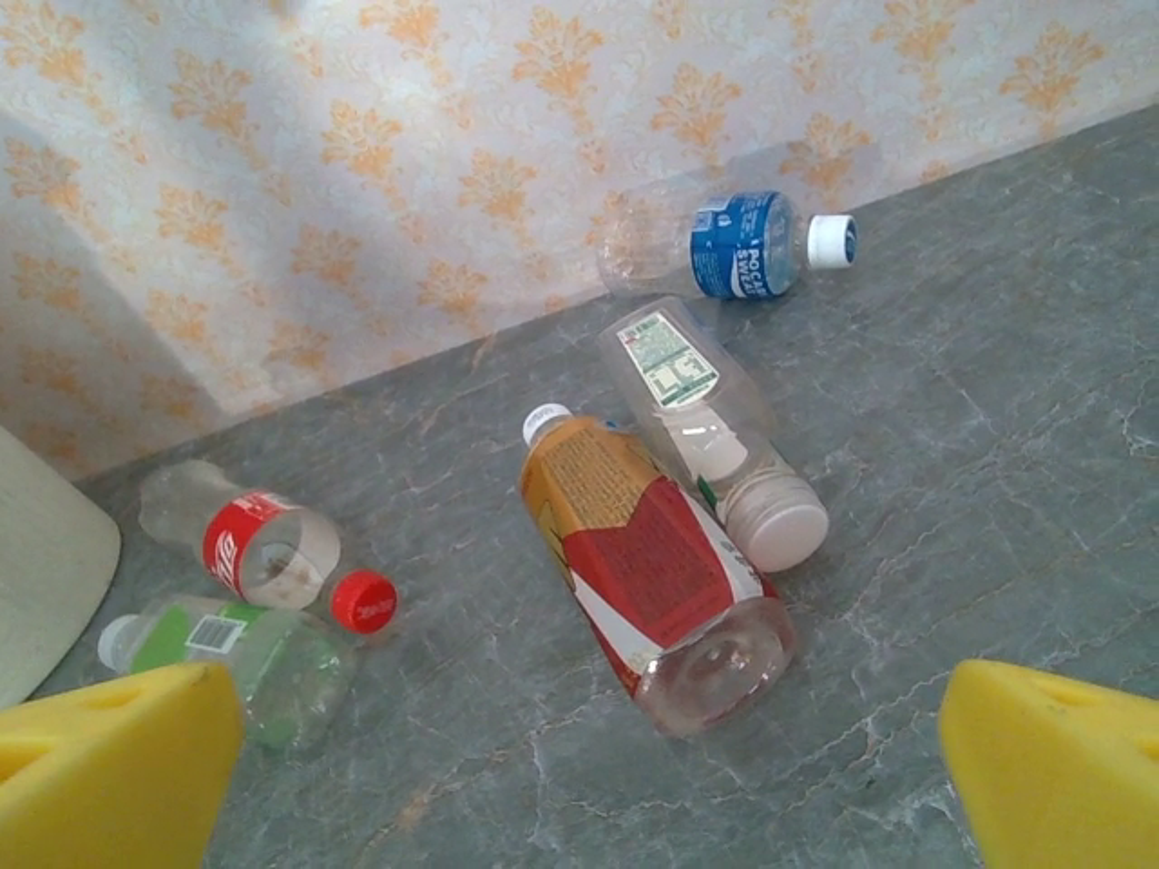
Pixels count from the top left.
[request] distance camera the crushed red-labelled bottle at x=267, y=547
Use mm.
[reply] 383 mm.
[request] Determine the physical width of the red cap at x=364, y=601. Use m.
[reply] 0.032 m or so.
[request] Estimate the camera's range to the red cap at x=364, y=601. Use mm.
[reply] Maybe 351 mm.
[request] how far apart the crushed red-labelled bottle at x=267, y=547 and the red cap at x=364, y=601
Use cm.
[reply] ~7.4 cm
